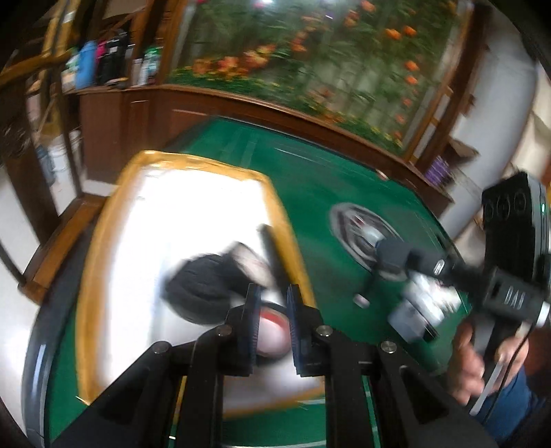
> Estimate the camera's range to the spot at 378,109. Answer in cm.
Maybe 110.5 centimeters.
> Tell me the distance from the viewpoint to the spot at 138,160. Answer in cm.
Estimated at 22.0 centimeters.
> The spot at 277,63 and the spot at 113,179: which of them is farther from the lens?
The spot at 113,179.
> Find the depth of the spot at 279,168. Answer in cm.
Approximately 43.3 centimeters.
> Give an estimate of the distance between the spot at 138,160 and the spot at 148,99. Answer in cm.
117.1 centimeters or so.
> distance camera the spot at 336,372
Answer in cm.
The depth is 5.2 centimeters.
